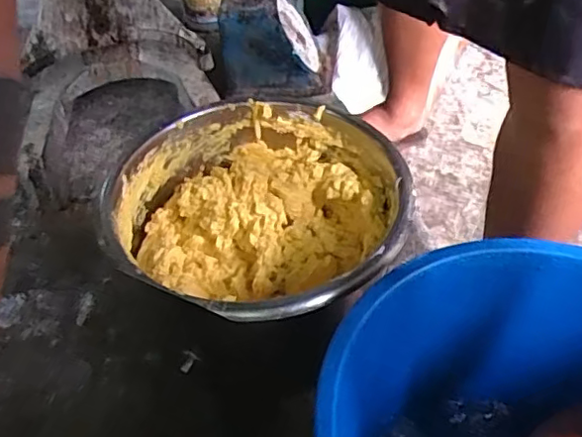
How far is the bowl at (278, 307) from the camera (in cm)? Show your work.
Endpoints: (99, 210), (412, 210)
Real size ≈ 37.3 cm
Size in pixels = 412 - 99 = 313 px
Focal length ≈ 570 px
Depth = focal length · real size / size in pixels = 570 · 37.3 / 313 = 67.9 cm
